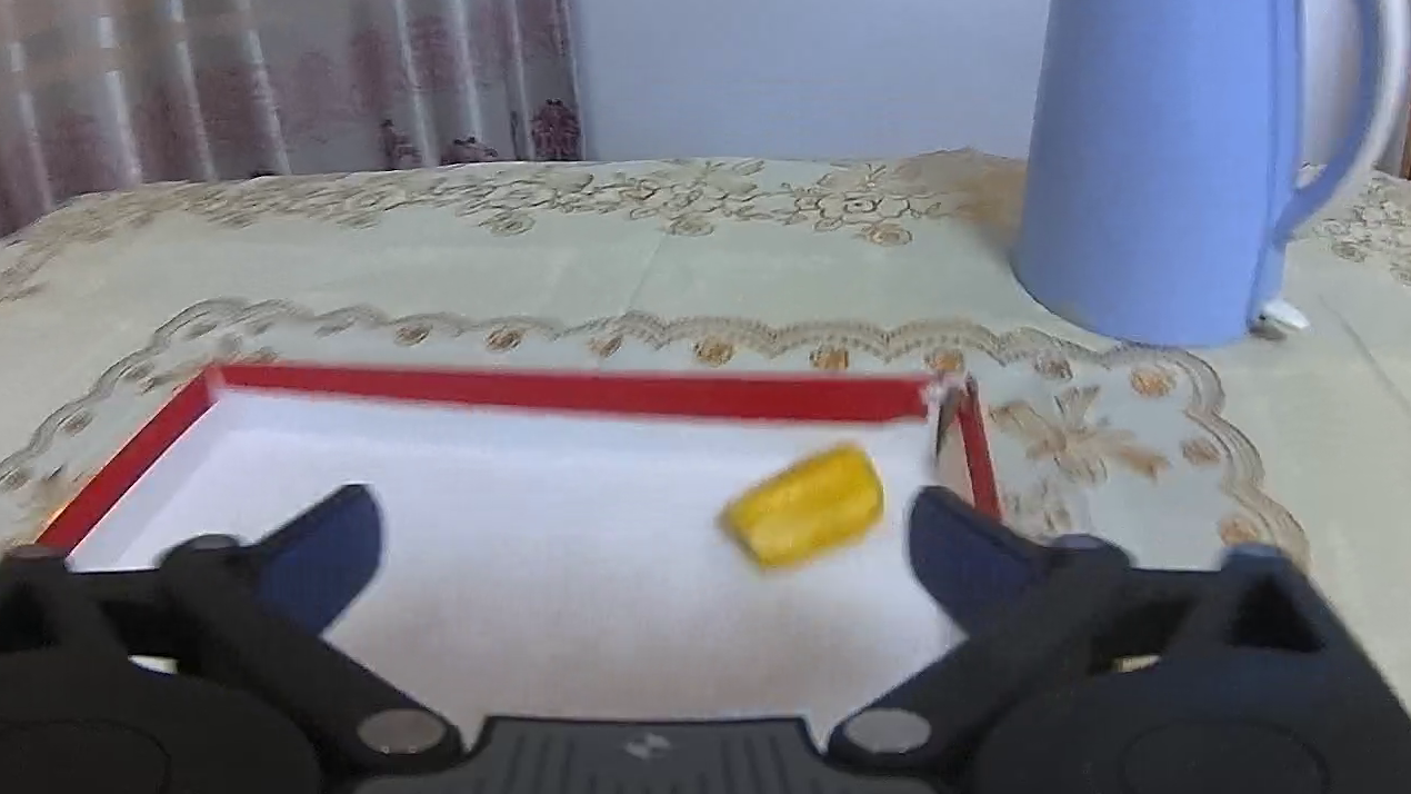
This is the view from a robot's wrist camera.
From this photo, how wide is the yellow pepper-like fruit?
Around 2.9 centimeters, I'd say.
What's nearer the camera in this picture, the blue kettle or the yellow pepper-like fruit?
That's the yellow pepper-like fruit.
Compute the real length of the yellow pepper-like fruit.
Around 4.9 centimeters long.
